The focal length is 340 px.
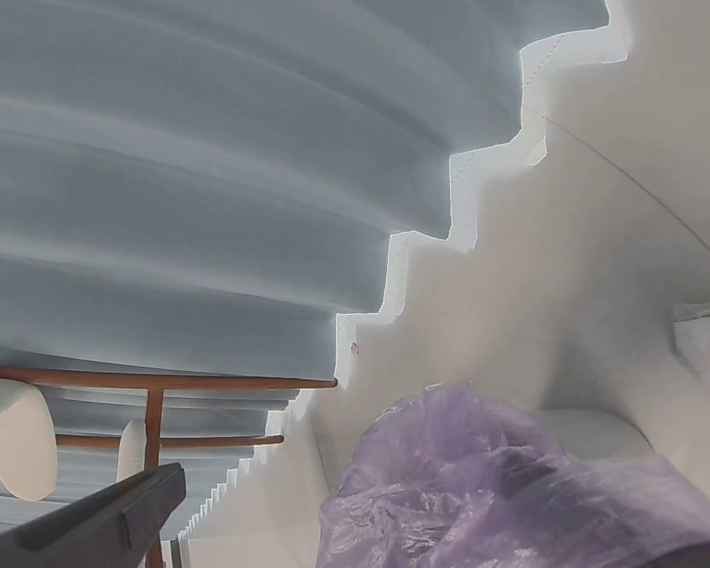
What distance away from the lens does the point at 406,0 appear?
0.296 meters

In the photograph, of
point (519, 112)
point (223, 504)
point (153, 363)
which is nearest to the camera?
point (519, 112)

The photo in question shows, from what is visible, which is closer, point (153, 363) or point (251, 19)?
point (251, 19)

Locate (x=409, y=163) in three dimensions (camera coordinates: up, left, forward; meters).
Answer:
(0.170, -0.078, 0.465)

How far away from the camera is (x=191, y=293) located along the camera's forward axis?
571 mm

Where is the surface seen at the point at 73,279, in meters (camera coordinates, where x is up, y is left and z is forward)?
(0.013, 0.463, 0.456)

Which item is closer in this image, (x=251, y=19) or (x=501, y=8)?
(x=251, y=19)

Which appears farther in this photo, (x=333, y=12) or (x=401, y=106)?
(x=401, y=106)

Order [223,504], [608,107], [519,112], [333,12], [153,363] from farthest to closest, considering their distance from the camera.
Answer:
1. [223,504]
2. [153,363]
3. [519,112]
4. [608,107]
5. [333,12]

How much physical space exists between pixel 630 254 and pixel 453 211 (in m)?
0.275

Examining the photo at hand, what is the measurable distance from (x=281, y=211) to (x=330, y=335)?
0.314 metres

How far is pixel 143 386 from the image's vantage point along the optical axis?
515mm

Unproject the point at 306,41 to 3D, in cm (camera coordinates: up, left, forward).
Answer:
(25.9, 5.0, 31.7)

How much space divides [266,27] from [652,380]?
1.750 feet

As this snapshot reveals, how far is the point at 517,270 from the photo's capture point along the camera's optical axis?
428 mm

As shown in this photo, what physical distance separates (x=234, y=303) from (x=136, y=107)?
40.1 cm

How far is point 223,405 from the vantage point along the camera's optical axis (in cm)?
75.9

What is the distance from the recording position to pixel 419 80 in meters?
0.359

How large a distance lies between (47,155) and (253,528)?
1269 mm

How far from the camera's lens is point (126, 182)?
391 mm

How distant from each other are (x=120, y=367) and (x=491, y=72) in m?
0.718

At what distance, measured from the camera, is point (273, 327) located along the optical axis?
2.139ft

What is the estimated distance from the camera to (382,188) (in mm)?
434
